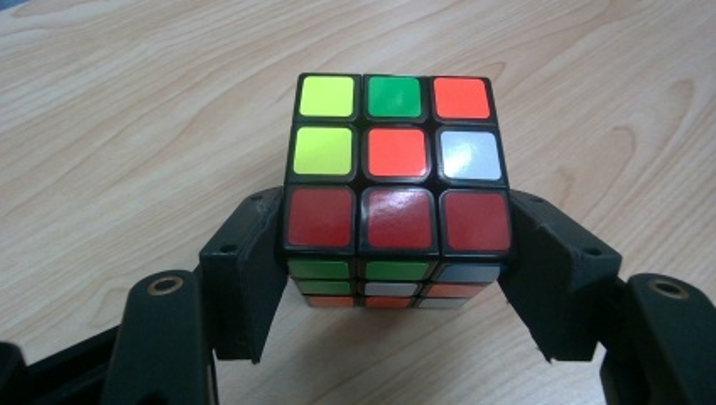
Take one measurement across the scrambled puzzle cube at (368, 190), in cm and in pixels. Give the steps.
Physical size ≈ 4.7 cm
Endpoints: (286, 189), (506, 192)
Size in the image = √((506 - 286)² + (192 - 189)²) = 220 px
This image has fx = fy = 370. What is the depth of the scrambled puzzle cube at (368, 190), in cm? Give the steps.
Distance = focal length · physical size / size in the image = 370 · 4.7 / 220 = 7.9 cm
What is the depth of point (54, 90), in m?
0.176
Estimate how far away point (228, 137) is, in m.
0.164
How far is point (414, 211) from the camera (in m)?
0.077
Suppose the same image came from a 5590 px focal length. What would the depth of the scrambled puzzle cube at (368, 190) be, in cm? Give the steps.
Distance = focal length · physical size / size in the image = 5590 · 4.7 / 220 = 119.4 cm
